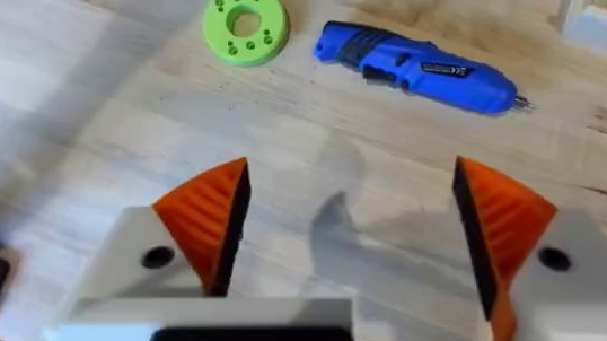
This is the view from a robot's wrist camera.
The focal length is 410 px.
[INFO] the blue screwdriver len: 223 mm
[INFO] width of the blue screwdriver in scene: 52 mm
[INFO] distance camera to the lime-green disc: 433 mm
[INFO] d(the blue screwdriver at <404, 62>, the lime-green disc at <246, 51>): 165 mm
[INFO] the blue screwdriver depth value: 404 mm
